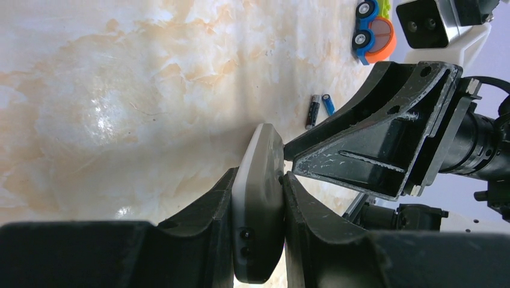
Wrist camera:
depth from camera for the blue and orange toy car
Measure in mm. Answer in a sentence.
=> I'd say 394 mm.
